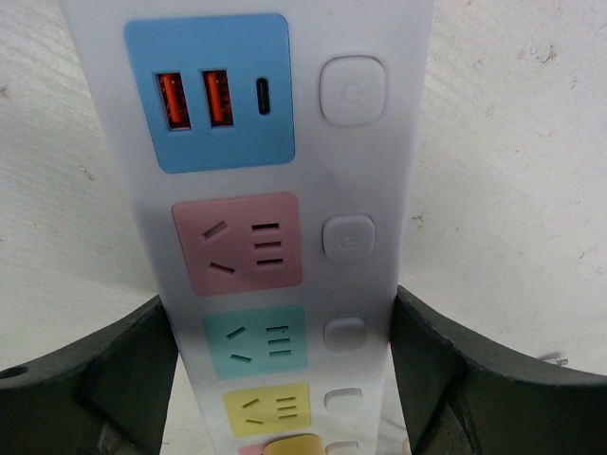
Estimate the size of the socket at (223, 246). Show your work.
Actual size ≈ 3.3 cm
Edge pixels: (182, 251), (299, 238)
Size in the image = √((299 - 182)² + (251 - 238)²) = 118 px
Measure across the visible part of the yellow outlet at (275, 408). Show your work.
Actual size ≈ 3.3 cm
Edge pixels: (229, 415), (309, 404)
Size in the image = √((309 - 229)² + (415 - 404)²) = 81 px
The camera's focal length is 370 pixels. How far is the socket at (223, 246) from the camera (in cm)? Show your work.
Depth = focal length × actual size / size in the image = 370 × 3.3 / 118 = 10.3 cm
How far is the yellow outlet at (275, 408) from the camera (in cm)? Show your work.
Depth = focal length × actual size / size in the image = 370 × 3.3 / 81 = 15.1 cm
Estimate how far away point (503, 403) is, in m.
0.065
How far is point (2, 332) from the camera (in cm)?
15.0
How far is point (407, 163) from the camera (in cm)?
9.9
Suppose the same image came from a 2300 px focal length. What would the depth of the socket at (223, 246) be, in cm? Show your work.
Depth = focal length × actual size / size in the image = 2300 × 3.3 / 118 = 64.3 cm
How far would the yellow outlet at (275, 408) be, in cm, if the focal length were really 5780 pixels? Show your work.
Depth = focal length × actual size / size in the image = 5780 × 3.3 / 81 = 235.5 cm
